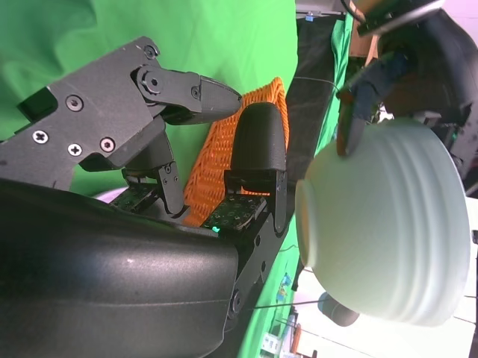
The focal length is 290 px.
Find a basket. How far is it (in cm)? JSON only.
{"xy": [225, 149], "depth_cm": 38.1}
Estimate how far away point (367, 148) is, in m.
0.22
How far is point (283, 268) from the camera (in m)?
0.93
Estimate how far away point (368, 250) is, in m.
0.21
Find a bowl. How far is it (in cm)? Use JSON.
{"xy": [381, 224], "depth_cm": 20.6}
